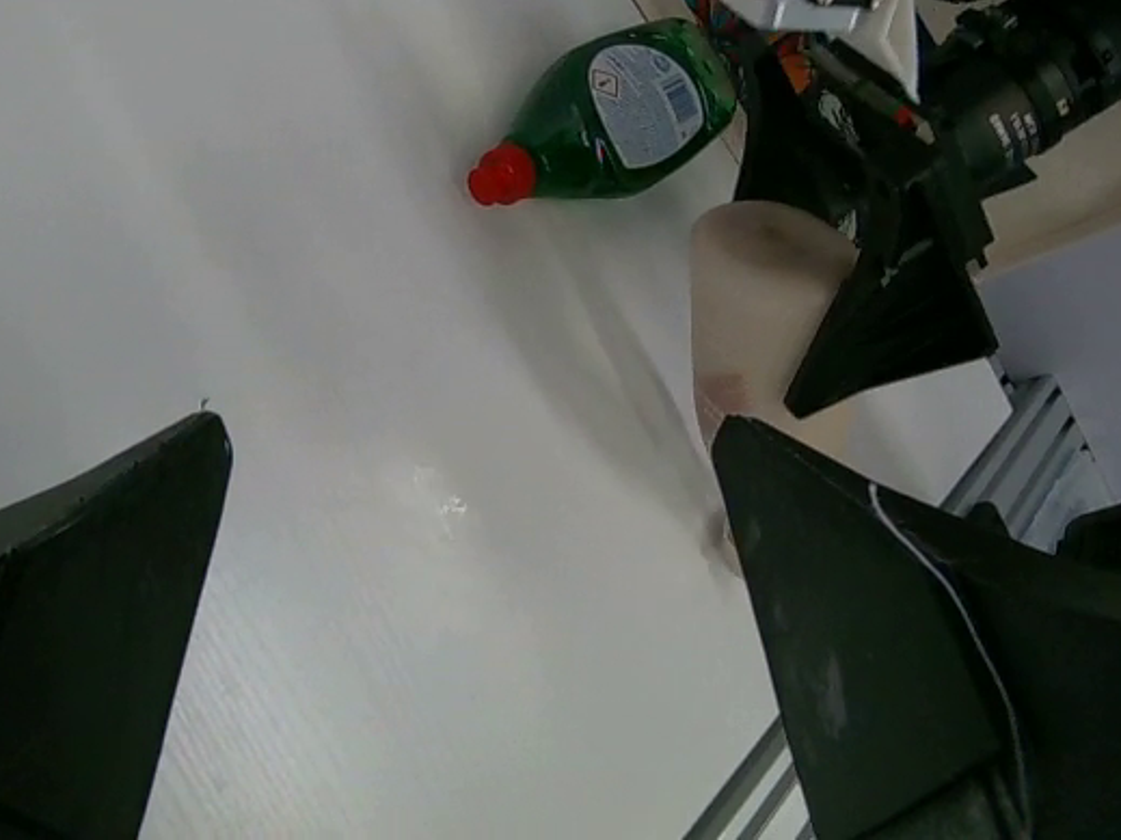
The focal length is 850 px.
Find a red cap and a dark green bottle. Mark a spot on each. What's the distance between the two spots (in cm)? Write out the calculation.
Red cap: pixel (506, 175), depth ≈ 42.6 cm
Dark green bottle: pixel (629, 104), depth ≈ 47.8 cm
Difference across the image ≈ 8.7 cm
Depth difference = 47.8 − 42.6 = 5.2 cm
Total distance = √(difference across the image² + depth difference²) = √(8.7² + 5.2²) = 10.1 cm
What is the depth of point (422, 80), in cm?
45.8
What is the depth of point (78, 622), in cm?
9.5
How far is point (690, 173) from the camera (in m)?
0.564
